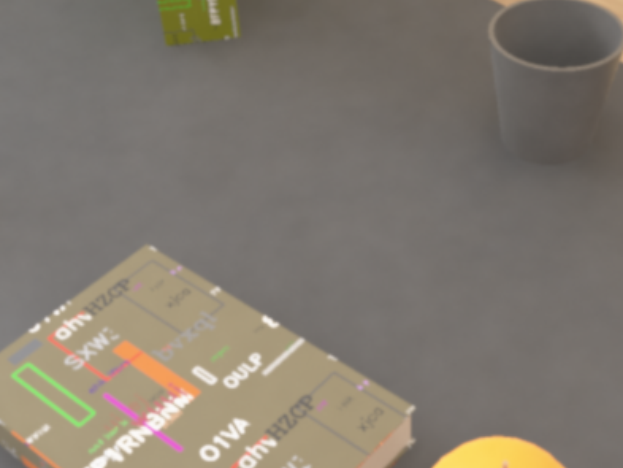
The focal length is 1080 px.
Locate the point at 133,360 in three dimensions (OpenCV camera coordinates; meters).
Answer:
(-0.093, 0.067, 0.572)

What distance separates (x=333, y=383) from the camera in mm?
552

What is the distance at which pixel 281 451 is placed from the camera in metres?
0.522

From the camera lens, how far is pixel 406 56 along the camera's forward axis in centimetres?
81.6

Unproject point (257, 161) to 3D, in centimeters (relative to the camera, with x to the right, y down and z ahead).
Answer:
(-3.6, -4.9, 73.5)

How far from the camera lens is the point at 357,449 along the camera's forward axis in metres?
0.520

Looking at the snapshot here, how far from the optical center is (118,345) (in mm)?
581

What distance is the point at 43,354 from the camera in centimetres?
58.0

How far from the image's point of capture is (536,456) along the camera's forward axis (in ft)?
1.527

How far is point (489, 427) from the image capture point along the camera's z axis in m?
0.558
